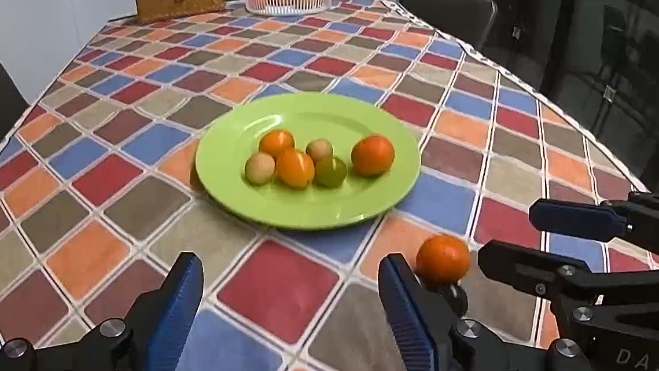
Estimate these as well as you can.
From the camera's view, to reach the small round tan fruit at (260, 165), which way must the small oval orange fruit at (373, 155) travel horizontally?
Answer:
Left
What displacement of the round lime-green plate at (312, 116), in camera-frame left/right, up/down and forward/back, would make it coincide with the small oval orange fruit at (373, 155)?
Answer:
4.9 cm right, 4.9 cm down and 10.1 cm back
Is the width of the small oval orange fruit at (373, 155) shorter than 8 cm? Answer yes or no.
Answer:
Yes
